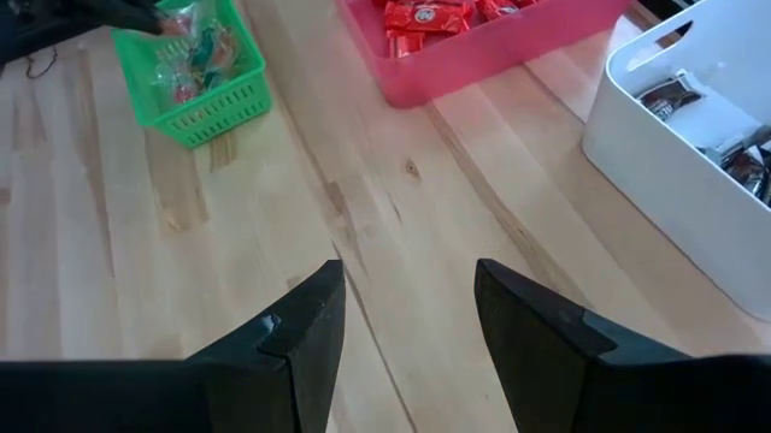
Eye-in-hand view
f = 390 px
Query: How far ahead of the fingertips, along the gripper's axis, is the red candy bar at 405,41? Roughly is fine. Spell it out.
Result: thirty-one centimetres
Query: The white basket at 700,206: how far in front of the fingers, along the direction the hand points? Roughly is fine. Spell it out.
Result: twelve centimetres
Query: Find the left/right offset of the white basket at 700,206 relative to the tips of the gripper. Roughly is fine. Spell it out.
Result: eighteen centimetres to the right
